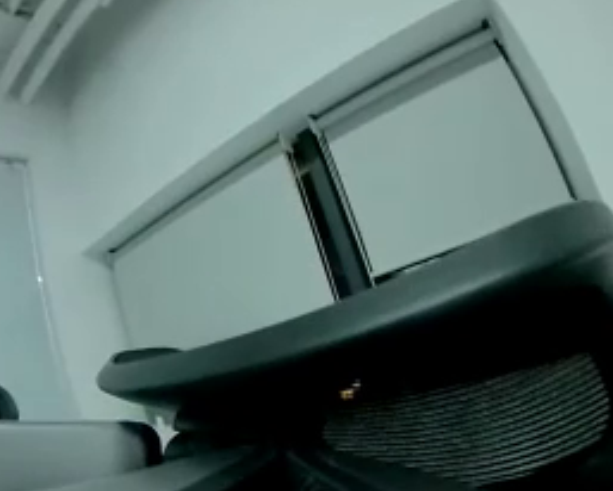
1. The point at 110,327 and the point at 194,25: which is further from the camera?
A: the point at 110,327
B: the point at 194,25
A
2. The point at 41,396 and the point at 94,177: which is further from the camera?
A: the point at 94,177
B: the point at 41,396
A
3. The point at 215,187 and the point at 256,125: which is further from the camera?
A: the point at 256,125
B: the point at 215,187
B
4. Tell me the distance between the camera and the point at 356,280.
A: 2.49m
B: 1.28m
B
5. distance the point at 194,25 and the point at 356,280
A: 0.65m
B: 1.29m
B
6. How far does the point at 41,396 sit from the point at 256,125?
A: 1.56m
B: 1.00m
C: 0.64m
A
7. What is the Euclidean distance between the point at 94,177 and the point at 110,327?
A: 0.83m
B: 0.35m
C: 0.54m
A
